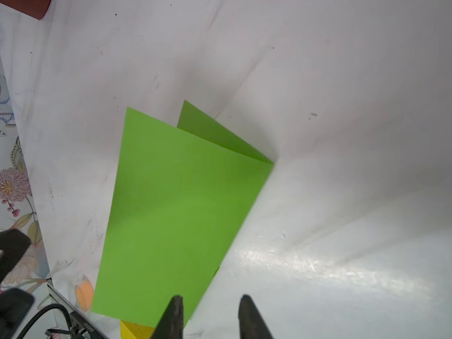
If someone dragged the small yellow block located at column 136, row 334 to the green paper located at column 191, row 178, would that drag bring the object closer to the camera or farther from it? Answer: closer
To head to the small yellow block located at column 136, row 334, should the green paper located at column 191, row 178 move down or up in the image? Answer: down
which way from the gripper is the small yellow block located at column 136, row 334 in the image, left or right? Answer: left
